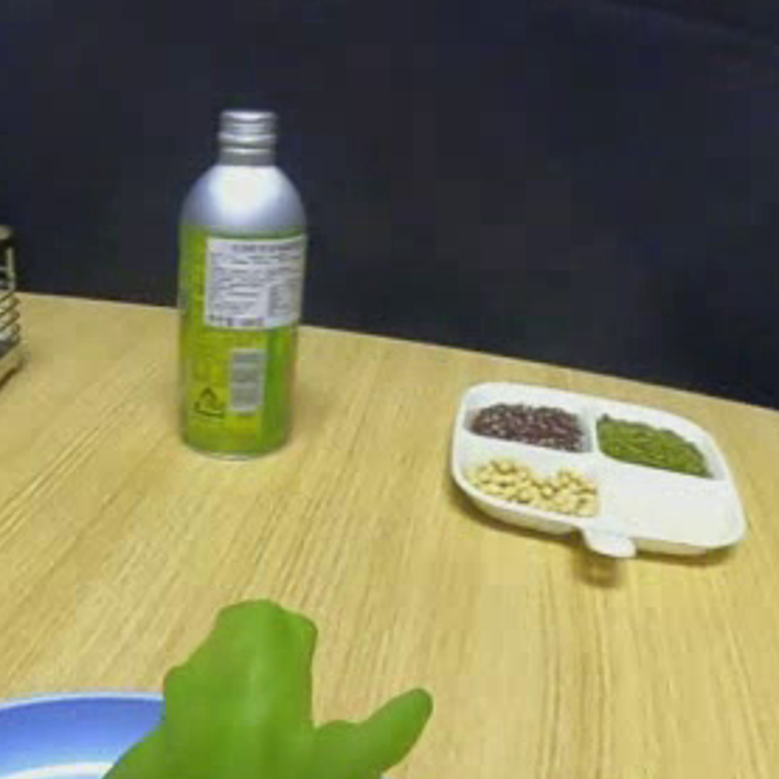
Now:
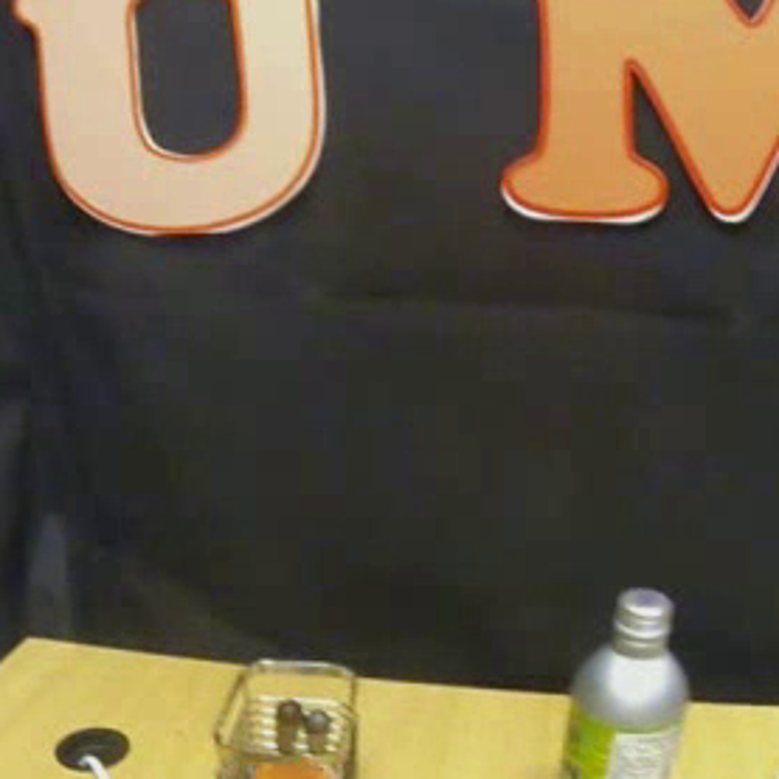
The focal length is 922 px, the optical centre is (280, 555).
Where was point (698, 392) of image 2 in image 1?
[431, 46]
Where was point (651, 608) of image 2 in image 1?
[247, 132]
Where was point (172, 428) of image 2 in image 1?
out of view
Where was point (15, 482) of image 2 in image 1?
out of view
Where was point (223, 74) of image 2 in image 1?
out of view
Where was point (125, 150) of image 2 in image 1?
out of view
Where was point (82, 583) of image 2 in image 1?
out of view
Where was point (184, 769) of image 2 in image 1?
out of view
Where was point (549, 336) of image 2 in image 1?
out of view
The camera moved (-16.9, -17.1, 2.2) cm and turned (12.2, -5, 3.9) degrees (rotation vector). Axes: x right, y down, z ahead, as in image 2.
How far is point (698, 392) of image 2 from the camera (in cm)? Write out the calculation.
Match in image 1: (431, 46)
Lens distortion: too large to triangulate
Depth by eye ≈ 62.6 cm
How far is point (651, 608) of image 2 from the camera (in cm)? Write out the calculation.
Match in image 1: (247, 132)
Lens distortion: too large to triangulate
Depth by eye ≈ 41.7 cm
